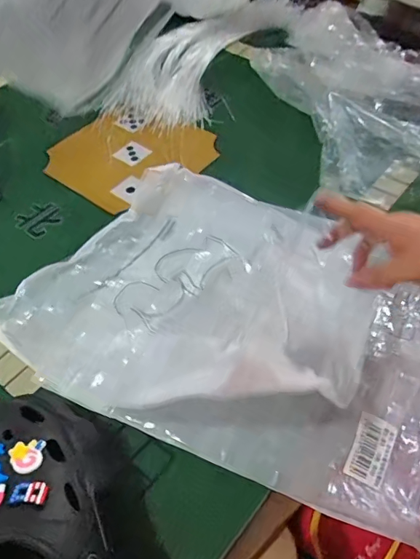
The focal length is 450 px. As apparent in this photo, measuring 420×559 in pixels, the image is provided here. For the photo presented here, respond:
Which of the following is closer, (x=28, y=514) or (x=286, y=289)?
(x=28, y=514)

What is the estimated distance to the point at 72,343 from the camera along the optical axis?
453mm

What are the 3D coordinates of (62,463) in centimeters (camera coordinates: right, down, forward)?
(-11.2, 14.1, 32.8)

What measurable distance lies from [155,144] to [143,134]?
0.032 m

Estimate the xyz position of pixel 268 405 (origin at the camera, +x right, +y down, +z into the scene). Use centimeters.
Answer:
(5.4, 11.7, 40.3)

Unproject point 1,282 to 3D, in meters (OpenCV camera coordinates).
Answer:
(-0.247, 0.005, 0.530)

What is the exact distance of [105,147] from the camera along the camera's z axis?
694mm

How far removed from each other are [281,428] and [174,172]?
32.9 centimetres

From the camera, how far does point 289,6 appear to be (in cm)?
94.9

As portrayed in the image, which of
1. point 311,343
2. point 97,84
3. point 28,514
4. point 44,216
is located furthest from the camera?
point 97,84

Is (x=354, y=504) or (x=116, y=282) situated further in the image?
(x=116, y=282)

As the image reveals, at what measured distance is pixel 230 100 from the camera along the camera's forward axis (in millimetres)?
796

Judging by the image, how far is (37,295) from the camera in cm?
49.0

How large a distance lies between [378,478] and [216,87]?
689 millimetres

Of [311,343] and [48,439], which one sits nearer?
[48,439]

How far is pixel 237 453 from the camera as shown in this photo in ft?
1.247

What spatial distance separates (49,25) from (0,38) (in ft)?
0.228

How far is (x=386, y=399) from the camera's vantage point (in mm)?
419

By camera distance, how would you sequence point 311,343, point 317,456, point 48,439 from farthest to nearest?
point 311,343 > point 317,456 > point 48,439

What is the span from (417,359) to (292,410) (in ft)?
0.480

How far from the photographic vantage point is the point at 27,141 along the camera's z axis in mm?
691

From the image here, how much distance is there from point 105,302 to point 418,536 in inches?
14.74

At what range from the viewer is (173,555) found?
1.120 feet
